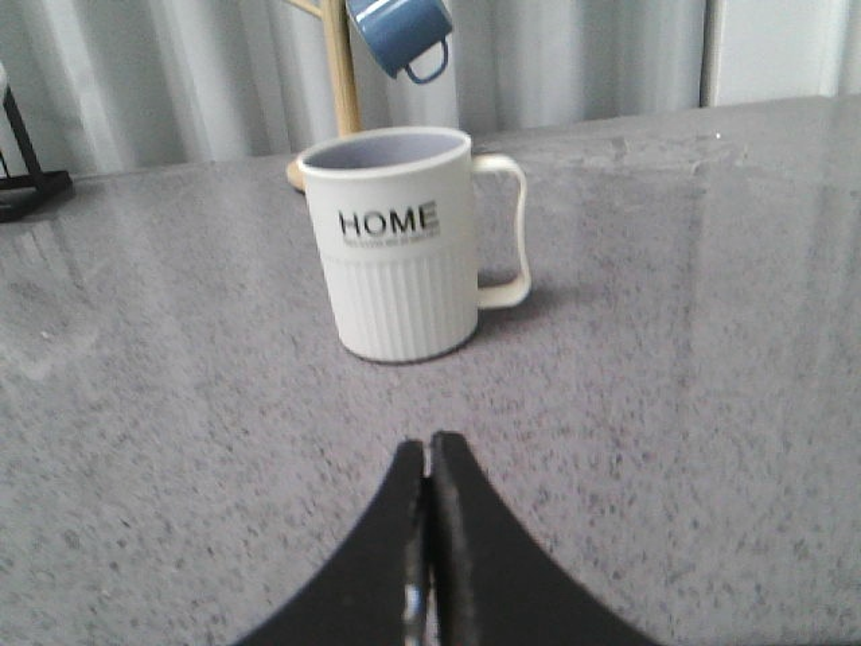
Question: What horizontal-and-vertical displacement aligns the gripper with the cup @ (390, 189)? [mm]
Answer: left by 17; up by 22

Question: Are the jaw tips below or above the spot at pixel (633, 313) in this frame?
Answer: below

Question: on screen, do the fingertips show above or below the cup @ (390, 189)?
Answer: below

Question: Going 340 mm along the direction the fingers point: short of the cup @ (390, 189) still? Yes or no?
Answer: no

